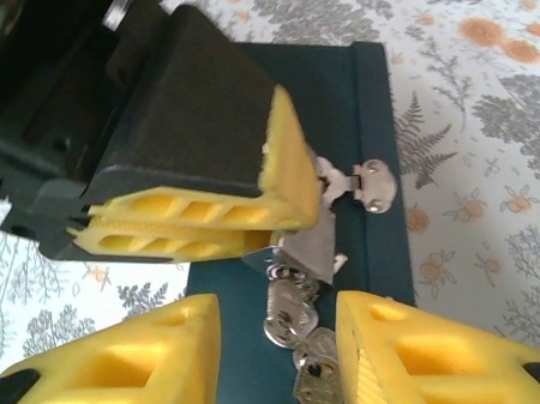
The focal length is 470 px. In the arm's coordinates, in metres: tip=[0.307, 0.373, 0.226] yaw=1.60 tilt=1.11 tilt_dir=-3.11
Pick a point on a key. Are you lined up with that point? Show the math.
Key: pixel (312, 393)
Where the gripper would land, going straight down: (280, 376)
Error right in the image ≈ 0.009 m
Error up in the image ≈ -0.005 m
Image right, in the arm's axes = (cos(yaw), sin(yaw)) = (cos(1.60), sin(1.60)) = (-0.029, 1.000)
Image up, in the arm's axes = (-sin(yaw), cos(yaw)) = (-1.000, -0.029)
Move = error right · image right + error up · image up = 0.009 · (-0.029, 1.000) + (-0.005) · (-1.000, -0.029) = (0.005, 0.009) m
New position = tip + move = (0.307, 0.373) + (0.005, 0.009) = (0.312, 0.382) m
Distance to move = √(0.005² + 0.009²) = 0.010 m
Lined up (within 0.02 m)? 0.010 < 0.02, so yes
